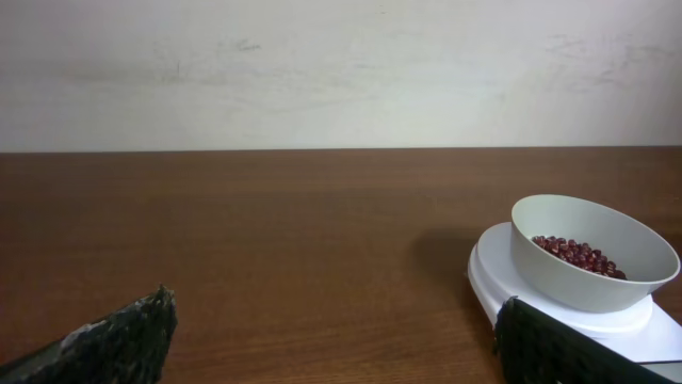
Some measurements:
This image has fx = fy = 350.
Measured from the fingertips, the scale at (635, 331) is 31.3 centimetres away.
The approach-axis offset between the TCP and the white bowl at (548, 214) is 23.0 centimetres.
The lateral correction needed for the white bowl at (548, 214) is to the right.
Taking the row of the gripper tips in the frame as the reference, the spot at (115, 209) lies above it.
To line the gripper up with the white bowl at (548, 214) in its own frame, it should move 20.8 centimetres right and 10.0 centimetres down.
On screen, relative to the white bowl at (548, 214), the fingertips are lower.
